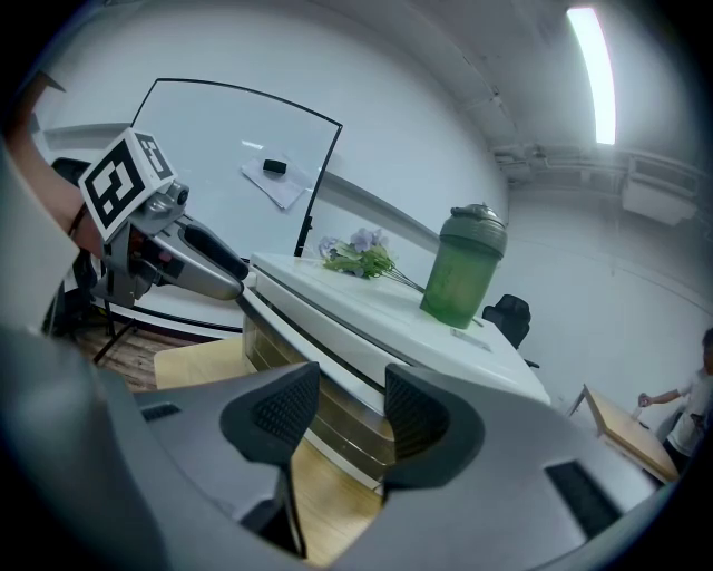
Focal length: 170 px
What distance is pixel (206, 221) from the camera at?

I'd estimate 651 mm.

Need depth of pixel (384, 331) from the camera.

Approximately 142 mm.

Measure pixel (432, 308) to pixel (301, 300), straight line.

About 162 mm.

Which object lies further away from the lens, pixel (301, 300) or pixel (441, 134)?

Pixel (441, 134) is further.

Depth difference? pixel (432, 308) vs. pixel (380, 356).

65 mm, approximately.

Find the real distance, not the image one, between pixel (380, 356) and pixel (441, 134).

Estimated: 2060 mm.

